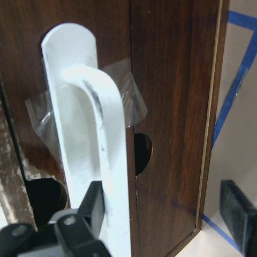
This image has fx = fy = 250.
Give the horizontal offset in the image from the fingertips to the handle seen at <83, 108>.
left by 4.5 cm
